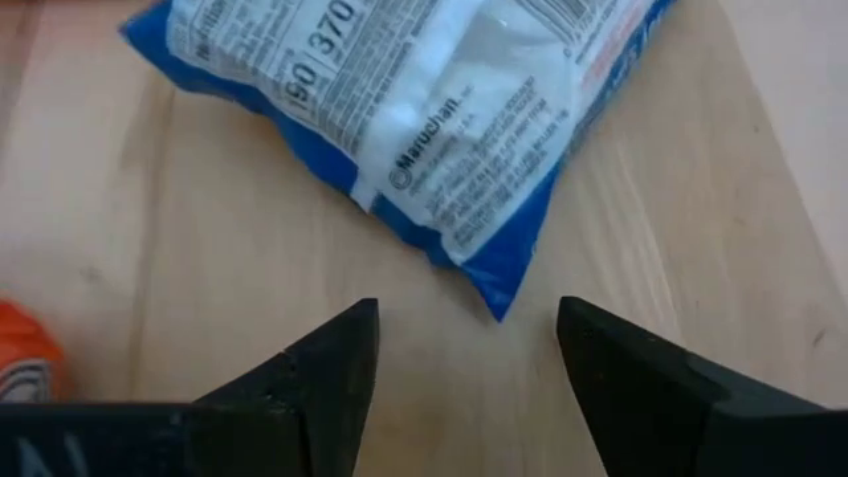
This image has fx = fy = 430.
What 3D move, in the hand's own frame, puts the fingertips on the packet @ (431,98), in centimeters? Answer in JSON. Positive means right and down and forward.
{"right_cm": -0.9, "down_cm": -5.2, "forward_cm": 0.2}
